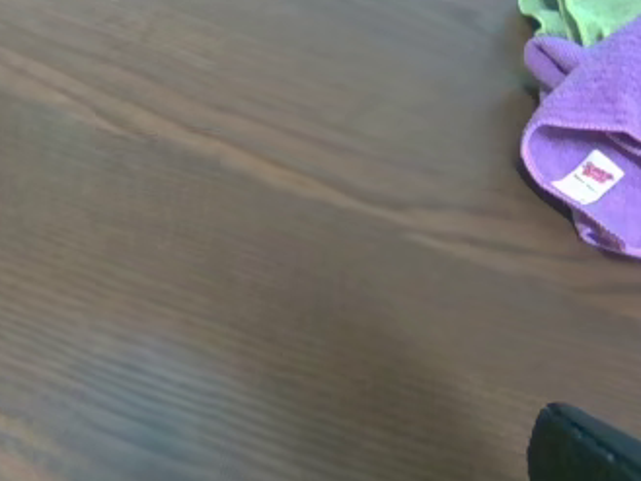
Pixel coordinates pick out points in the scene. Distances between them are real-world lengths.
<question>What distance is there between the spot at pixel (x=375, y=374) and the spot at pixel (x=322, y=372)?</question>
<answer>About 2.4 cm.</answer>
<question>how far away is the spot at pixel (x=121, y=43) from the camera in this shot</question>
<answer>About 34.9 cm.</answer>
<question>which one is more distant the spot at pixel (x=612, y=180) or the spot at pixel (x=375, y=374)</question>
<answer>The spot at pixel (x=612, y=180).</answer>
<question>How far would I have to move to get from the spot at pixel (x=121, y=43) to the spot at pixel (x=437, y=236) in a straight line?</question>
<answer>About 20.6 cm.</answer>
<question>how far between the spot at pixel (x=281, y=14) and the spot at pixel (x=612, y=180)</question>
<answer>About 22.8 cm.</answer>
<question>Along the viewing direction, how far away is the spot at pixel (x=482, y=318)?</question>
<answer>About 31.4 cm.</answer>
